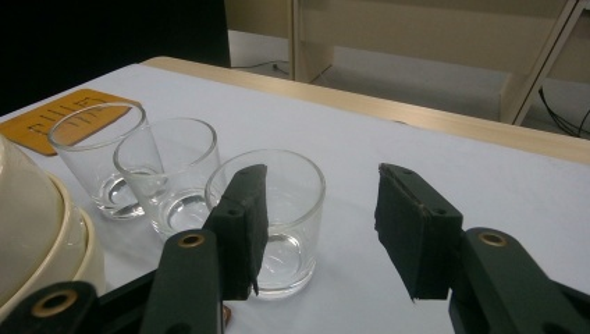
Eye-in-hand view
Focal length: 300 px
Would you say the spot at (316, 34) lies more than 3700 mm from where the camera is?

No

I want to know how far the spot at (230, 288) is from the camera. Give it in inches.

3.1

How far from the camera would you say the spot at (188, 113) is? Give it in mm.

428

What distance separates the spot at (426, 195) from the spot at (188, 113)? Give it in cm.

40.4

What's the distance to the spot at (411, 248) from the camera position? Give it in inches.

3.0

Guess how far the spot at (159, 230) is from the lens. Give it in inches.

9.5

